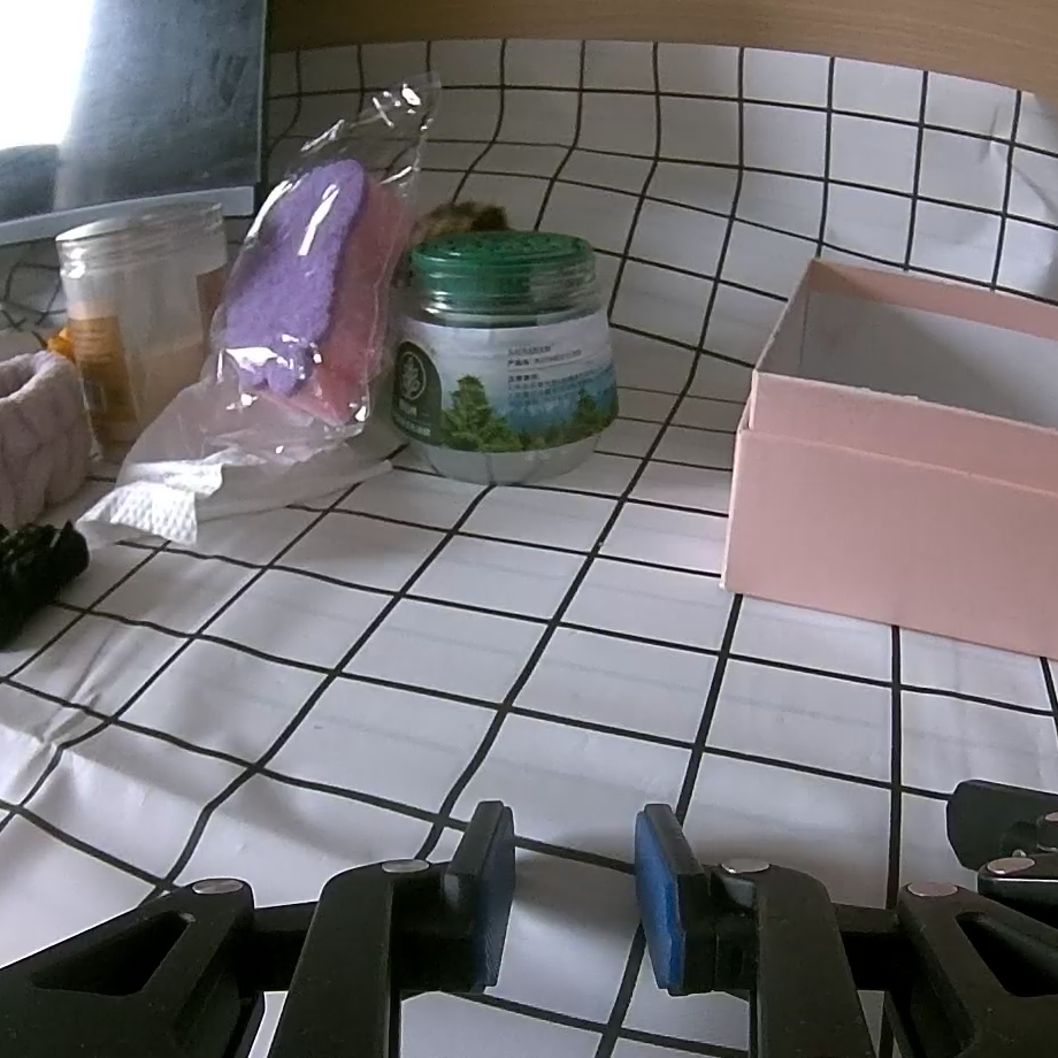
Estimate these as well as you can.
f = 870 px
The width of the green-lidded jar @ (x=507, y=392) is 8.0cm.
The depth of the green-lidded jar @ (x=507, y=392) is 29.7cm.
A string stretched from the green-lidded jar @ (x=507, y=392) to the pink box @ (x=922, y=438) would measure 14.4cm.
